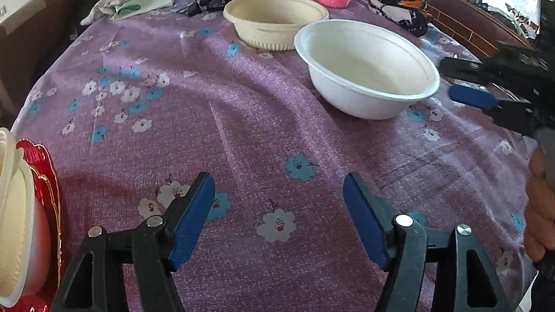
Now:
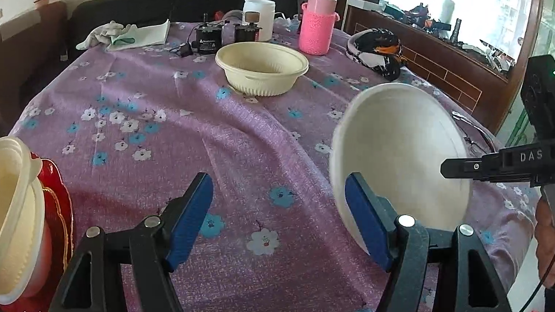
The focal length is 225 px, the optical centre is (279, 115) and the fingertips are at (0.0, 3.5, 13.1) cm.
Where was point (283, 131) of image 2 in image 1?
[301, 89]
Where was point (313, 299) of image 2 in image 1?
[333, 297]
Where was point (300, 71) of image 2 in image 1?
[319, 22]
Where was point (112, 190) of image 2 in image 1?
[109, 169]
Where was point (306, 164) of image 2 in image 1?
[329, 128]
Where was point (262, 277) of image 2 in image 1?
[274, 270]
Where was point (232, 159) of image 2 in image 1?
[242, 123]
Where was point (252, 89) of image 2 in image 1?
[266, 44]
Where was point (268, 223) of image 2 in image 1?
[283, 202]
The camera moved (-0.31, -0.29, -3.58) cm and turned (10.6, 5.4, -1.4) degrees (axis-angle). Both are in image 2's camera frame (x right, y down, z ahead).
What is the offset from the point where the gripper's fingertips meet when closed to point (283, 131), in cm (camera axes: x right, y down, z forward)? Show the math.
Match in image 1: (301, 89)
Lens distortion: small
With the camera's turn undone = (301, 89) rotated by (-10.6, -5.4, 1.4) degrees = (280, 131)
Shift in x = 280 − 283 = -3 px, too small to triangulate
Depth ≈ 25.5 cm
Right of the camera = (x − centre x) × depth / focal length = (283 − 279) × 25.5 / 225 = 0.5 cm
Down from the camera = (y − centre y) × depth / focal length = (131 − 115) × 25.5 / 225 = 1.8 cm
From the fingertips = (right, down, depth) − fingertips = (0.5, 1.8, 25.5) − (0.0, 3.5, 13.1) = (0.5, -1.7, 12.4) cm
Between the fingers? no
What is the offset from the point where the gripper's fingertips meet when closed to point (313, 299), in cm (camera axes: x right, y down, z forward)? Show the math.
Match in image 1: (333, 297)
Lens distortion: significant, but it mostly cancels in the depth
With the camera's turn undone = (333, 297) rotated by (-10.6, -5.4, 1.4) degrees = (313, 376)
Shift in y = 376 − 299 = 77 px
Pixels from centre = 376 − 115 = 261 px
Depth = (focal length × move down − pixels from centre × move ahead) / shift = (225 × (-0.29) − 261 × (-3.58)) / 77 = (-65.25 − (-934.38)) / 77 = 869.13 / 77 = 11.3 cm
Right of the camera ≈ 2.3 cm
Down from the camera ≈ 12.5 cm
From the fingertips = (right, down, depth) − fingertips = (2.3, 12.5, 11.3) − (0.0, 3.5, 13.1) = (2.3, 9.0, -1.8) cm
Between the fingers? no
